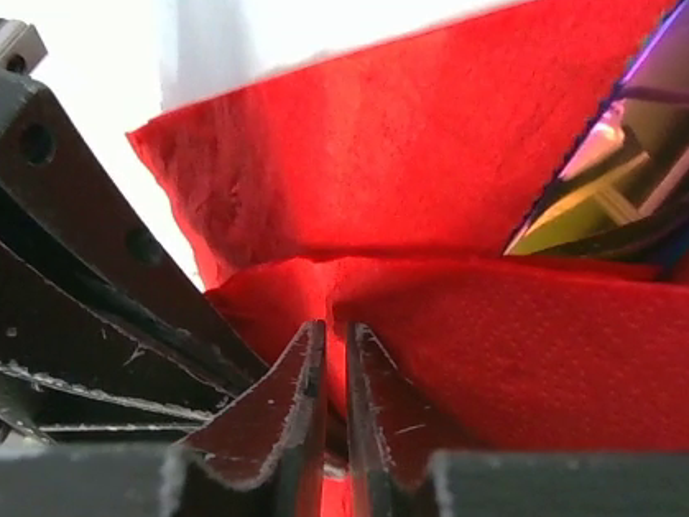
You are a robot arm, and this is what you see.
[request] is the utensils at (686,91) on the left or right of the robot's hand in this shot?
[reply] right
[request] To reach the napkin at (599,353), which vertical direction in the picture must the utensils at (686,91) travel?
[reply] down
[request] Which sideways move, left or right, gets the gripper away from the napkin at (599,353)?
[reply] left
